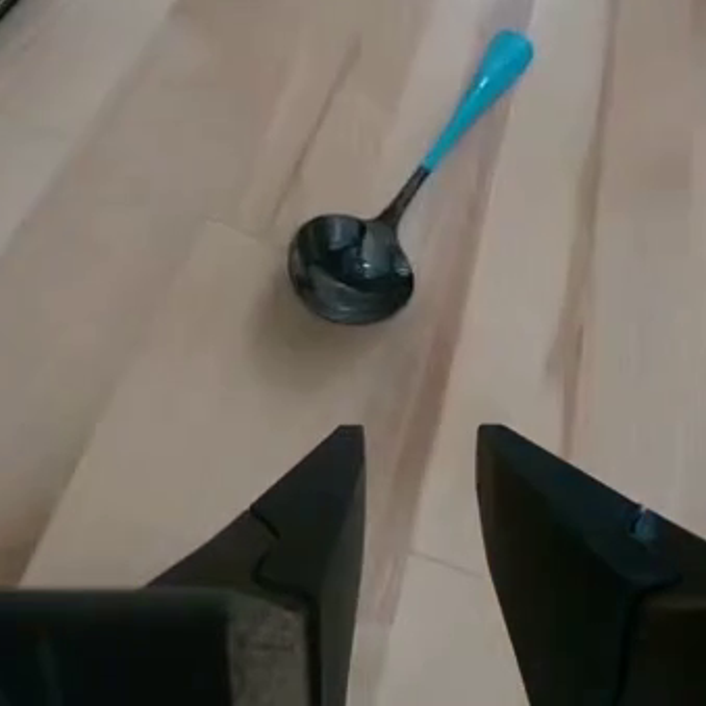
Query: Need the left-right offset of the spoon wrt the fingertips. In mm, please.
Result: left 11 millimetres
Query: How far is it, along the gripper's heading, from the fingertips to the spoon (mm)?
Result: 96 millimetres
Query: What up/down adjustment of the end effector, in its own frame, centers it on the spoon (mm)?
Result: up 2 millimetres
